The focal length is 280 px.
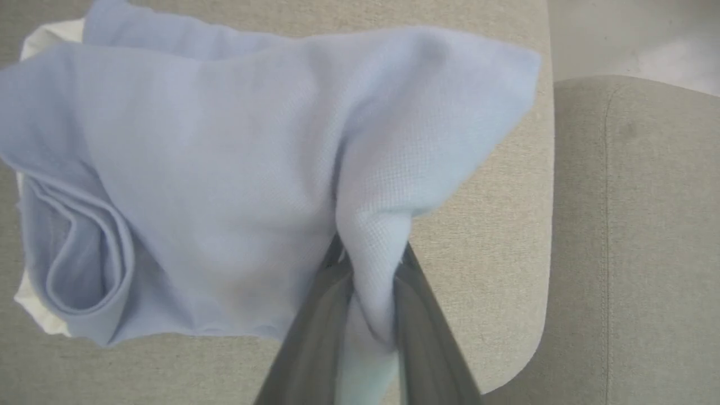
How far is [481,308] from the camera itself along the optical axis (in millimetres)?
234

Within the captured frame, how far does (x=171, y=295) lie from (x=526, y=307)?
0.887 ft

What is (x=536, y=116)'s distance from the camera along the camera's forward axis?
25.0 centimetres

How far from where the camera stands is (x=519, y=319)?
24.5 centimetres

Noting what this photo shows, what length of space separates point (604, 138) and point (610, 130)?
0.036 ft

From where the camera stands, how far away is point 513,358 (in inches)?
9.63

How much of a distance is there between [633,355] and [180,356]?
0.424 m

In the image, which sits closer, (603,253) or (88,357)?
(88,357)

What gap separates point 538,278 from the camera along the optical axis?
0.251m

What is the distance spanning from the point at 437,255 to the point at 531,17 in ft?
0.775

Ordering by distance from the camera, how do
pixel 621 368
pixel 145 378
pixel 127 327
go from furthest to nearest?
pixel 621 368, pixel 145 378, pixel 127 327

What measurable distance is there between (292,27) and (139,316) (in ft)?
0.616

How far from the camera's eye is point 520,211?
0.801 feet

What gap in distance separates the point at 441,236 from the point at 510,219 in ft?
0.226

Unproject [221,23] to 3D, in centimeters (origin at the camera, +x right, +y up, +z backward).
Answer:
(-8.7, 11.0, -16.9)

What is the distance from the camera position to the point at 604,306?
292mm

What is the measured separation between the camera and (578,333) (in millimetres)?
298

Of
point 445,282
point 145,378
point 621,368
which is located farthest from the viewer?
point 621,368

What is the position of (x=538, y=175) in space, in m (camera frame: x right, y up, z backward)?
(0.160, 0.023, -0.250)

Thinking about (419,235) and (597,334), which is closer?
(419,235)

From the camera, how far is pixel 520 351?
246 millimetres

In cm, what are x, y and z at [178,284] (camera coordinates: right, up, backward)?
(-8.6, -4.0, -12.9)

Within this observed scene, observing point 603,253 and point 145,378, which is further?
point 603,253
